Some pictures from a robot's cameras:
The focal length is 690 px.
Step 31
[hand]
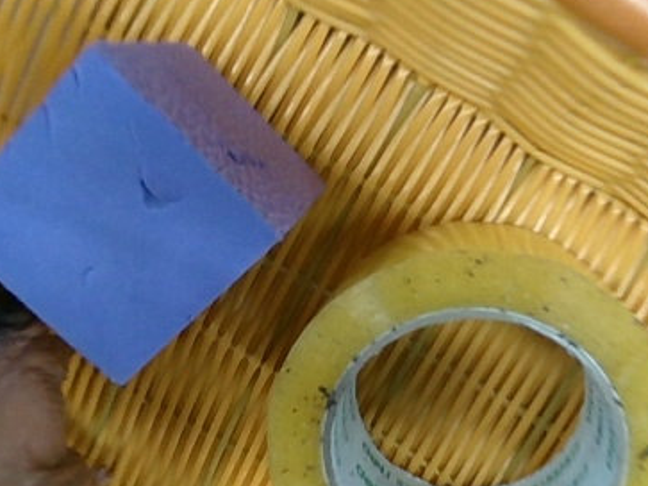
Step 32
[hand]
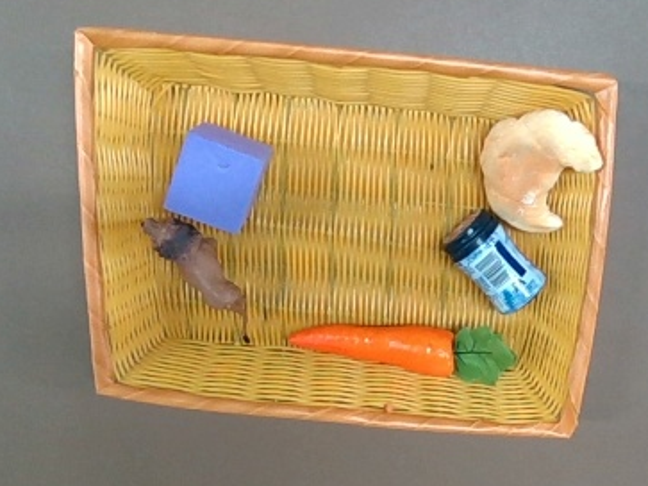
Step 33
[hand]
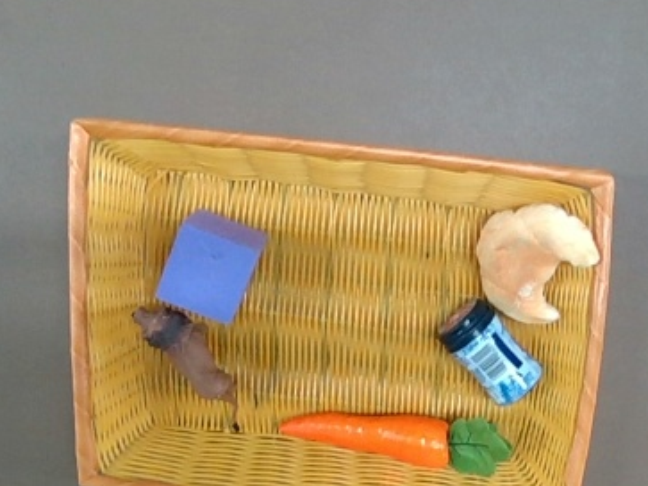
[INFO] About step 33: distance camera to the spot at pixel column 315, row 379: 581 mm
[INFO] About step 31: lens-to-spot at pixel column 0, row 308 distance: 186 mm
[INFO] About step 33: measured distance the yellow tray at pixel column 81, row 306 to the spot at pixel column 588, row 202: 380 mm
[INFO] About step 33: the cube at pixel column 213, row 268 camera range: 515 mm
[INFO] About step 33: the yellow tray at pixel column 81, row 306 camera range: 523 mm
